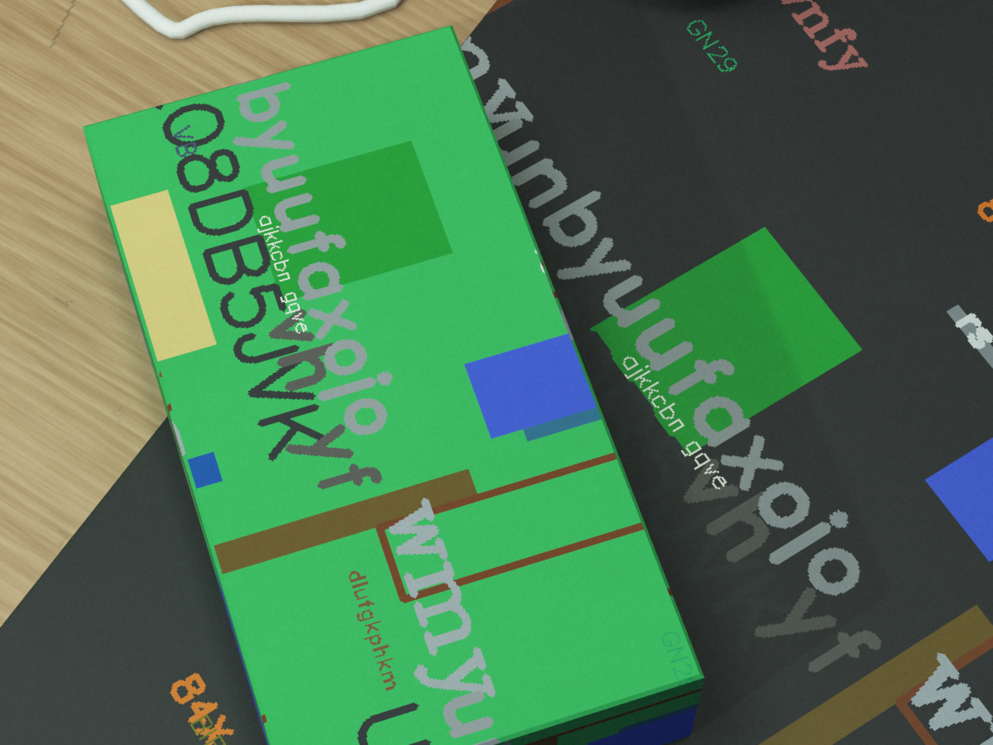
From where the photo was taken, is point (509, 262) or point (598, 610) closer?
point (598, 610)

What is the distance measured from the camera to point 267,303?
561 millimetres

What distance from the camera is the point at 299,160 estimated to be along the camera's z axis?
1.894ft

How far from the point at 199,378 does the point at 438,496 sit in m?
0.06

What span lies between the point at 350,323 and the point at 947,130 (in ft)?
0.55

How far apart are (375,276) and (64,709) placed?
0.390 ft

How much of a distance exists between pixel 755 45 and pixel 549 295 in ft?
0.38

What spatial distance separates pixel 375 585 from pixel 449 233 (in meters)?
0.09

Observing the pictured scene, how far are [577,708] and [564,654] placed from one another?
0.01m

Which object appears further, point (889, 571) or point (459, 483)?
point (889, 571)

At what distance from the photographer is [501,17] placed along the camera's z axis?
0.64 m

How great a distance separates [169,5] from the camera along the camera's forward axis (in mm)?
644

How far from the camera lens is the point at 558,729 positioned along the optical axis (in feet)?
1.72

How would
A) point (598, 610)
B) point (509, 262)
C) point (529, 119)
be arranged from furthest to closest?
point (529, 119), point (509, 262), point (598, 610)

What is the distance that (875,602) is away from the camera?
574 mm

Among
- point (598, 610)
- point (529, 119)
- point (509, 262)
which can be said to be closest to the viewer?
point (598, 610)

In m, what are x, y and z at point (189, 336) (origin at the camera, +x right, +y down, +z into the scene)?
(-0.068, -0.008, 0.557)

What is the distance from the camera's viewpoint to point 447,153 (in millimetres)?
578

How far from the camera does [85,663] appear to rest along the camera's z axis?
1.860ft

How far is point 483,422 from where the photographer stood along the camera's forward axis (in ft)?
1.80

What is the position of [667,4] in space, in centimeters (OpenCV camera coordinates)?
(4.4, -9.4, 64.6)

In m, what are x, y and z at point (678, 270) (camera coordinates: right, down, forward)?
(0.044, -0.025, 0.612)
